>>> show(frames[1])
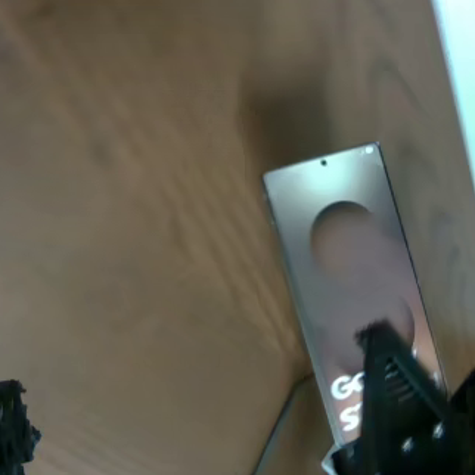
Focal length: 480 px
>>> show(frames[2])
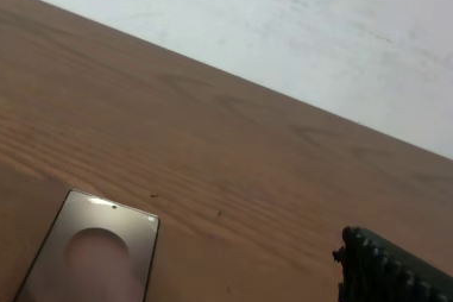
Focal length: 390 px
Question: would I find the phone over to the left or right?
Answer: left

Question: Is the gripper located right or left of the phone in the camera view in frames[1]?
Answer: left

